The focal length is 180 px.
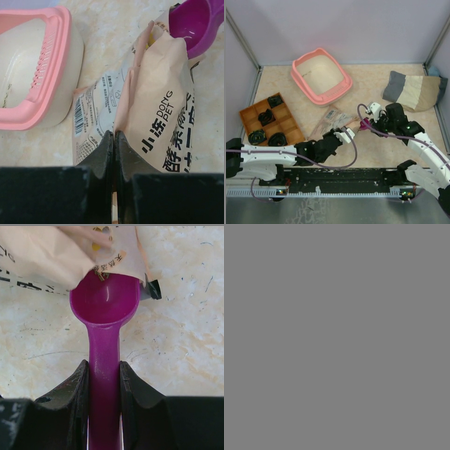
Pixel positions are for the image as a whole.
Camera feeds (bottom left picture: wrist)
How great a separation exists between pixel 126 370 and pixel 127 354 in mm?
142

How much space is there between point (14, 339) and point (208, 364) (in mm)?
279

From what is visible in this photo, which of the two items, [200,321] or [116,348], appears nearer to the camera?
[116,348]

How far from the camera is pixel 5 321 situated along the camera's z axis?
25.2 centimetres

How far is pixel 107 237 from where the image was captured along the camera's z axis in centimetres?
13.9

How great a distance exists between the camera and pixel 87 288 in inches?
6.60

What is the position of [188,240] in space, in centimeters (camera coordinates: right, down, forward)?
(10.5, -13.4, 25.0)

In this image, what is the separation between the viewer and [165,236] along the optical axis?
0.249 meters

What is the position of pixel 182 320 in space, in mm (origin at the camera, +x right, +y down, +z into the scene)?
(99, -25, 257)

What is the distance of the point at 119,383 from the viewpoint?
0.129m

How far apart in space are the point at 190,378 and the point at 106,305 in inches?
6.96

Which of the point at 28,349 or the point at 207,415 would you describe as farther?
the point at 28,349

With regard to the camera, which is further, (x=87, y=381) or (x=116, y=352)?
(x=116, y=352)

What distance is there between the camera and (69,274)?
0.452 feet

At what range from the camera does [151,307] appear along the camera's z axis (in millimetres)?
255

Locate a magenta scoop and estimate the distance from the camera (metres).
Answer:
[105,301], 0.170 metres

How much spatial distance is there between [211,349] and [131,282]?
176 mm

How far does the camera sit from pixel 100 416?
0.397ft
